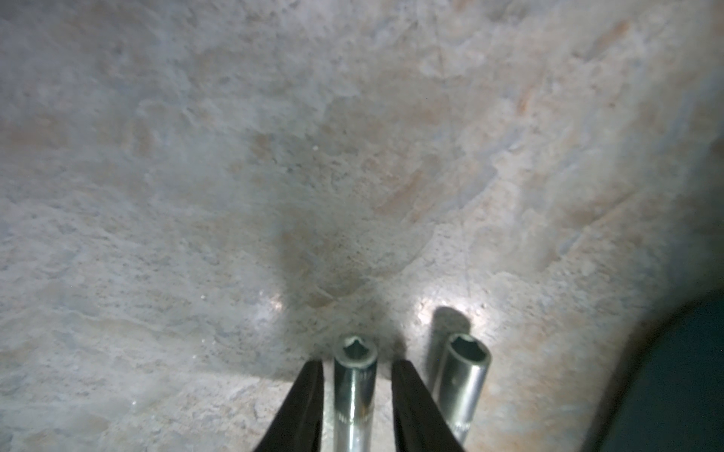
Has the surface at (504, 424) got more than 30 centimetres of space between it and the camera? Return a boolean. false
Is the table at (274, 156) more than 3 centimetres from where the picture was taken? Return a boolean. true
how far away is the socket at (355, 394) from the camera in this shot 8.3 centimetres
Compute the depth of the surface at (401, 156) in camera coordinates. 7.4 centimetres
Need depth of the surface at (542, 329) from the camera. 9.2 centimetres
From where this photo was taken, how far away is the surface at (187, 298)? 8.6 centimetres
dist the socket at (355, 394) to the table at (274, 156)? 7.5 centimetres
